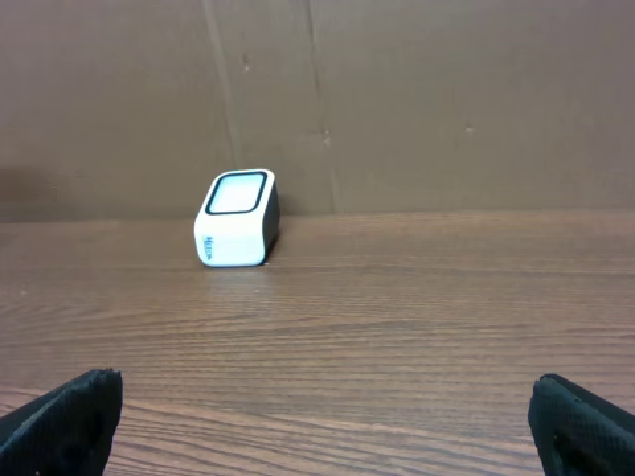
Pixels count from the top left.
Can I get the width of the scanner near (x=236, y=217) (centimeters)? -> Around 11 centimeters across.
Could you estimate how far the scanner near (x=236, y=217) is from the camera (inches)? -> Roughly 21 inches from the viewpoint.
